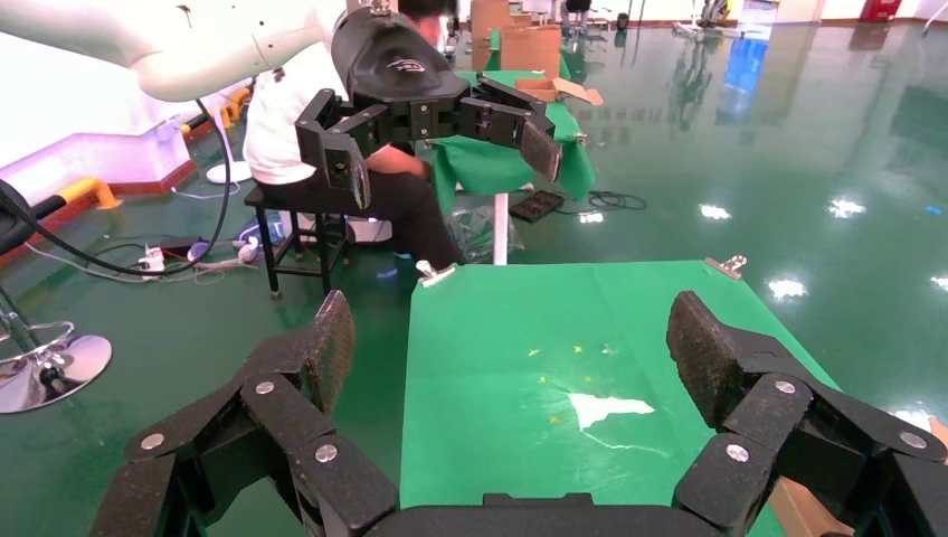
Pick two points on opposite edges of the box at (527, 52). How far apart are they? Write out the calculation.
Physical span ≈ 40.6 cm
Edges: (501, 52), (559, 52)
Apparent span = 559 - 501 = 58 px
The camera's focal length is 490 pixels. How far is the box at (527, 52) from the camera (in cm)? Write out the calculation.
Distance from the camera = focal length × physical span / apparent span = 490 × 40.6 / 58 = 343.0 cm
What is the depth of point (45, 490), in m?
1.198
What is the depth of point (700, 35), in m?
5.957
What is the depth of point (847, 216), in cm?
237.3
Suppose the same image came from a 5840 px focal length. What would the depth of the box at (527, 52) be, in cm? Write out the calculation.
Distance from the camera = focal length × physical span / apparent span = 5840 × 40.6 / 58 = 4088.0 cm
